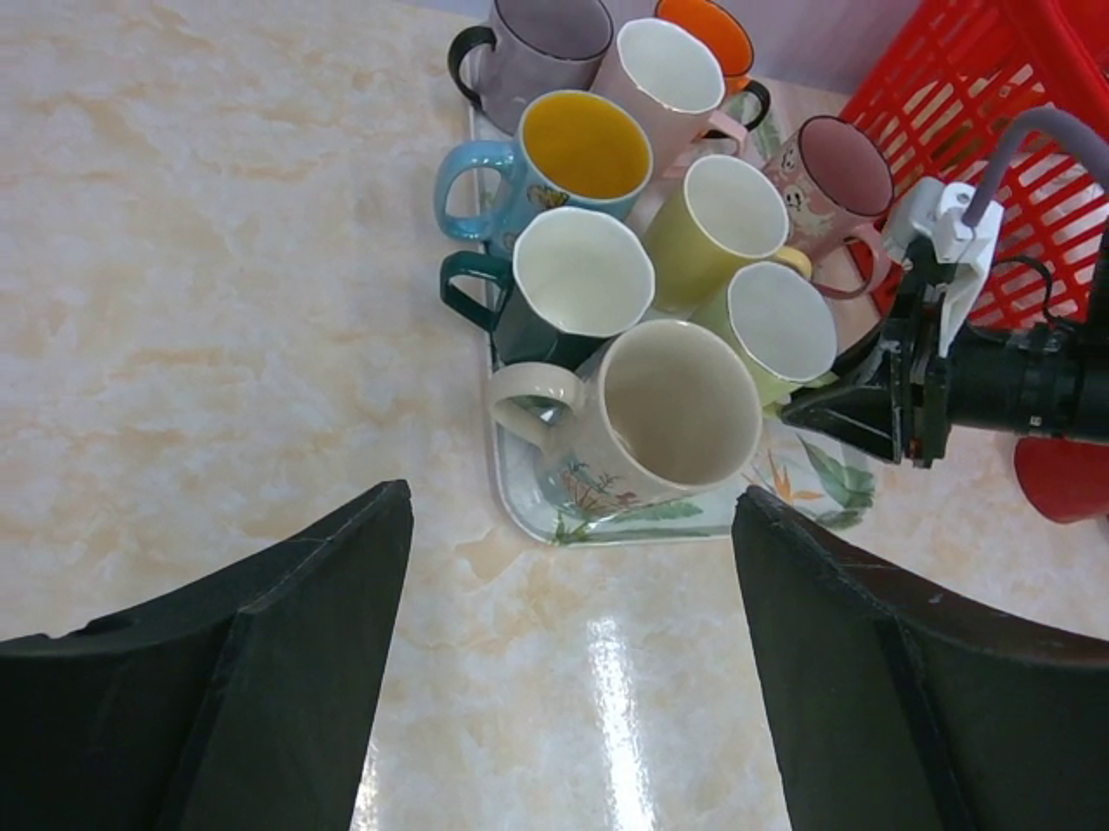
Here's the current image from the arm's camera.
Put a dot at the midpoint of the pink mug at [829, 173] and the dark green mug at [576, 286]: is the pink mug at [829, 173] to the dot's left or right?
A) right
B) left
=> A)
Would 'it's to the left of the dark green mug at [576, 286]' be a correct hint for locating the yellow-green mug at [771, 315] in this photo?
A) no
B) yes
=> A)
If a person looks straight into the lens, is the cream mug at [661, 425] on their right side relative to the pink mug at [829, 173]?
A) no
B) yes
=> B)
